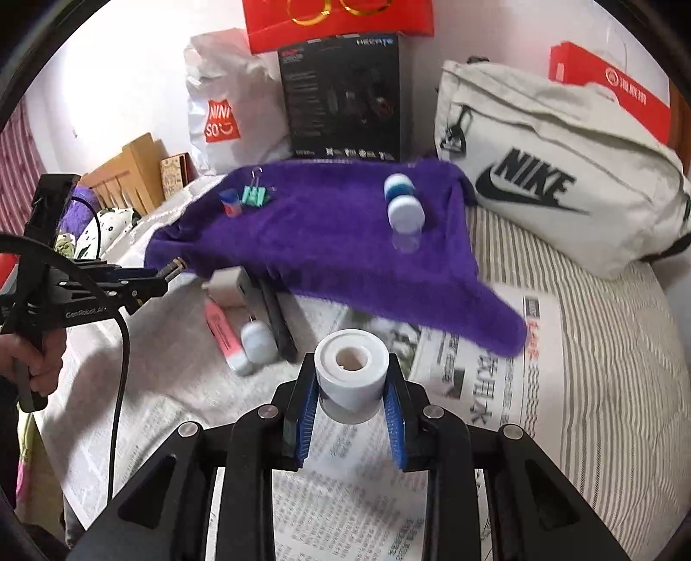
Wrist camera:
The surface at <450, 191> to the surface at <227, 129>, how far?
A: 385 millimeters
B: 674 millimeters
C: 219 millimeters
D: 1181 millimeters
A
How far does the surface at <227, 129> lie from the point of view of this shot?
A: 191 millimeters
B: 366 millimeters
B
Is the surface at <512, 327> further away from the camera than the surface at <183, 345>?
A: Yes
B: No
B
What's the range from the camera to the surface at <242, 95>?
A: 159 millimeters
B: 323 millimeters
B
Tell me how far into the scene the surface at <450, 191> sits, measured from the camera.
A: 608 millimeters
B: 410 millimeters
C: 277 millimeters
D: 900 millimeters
C
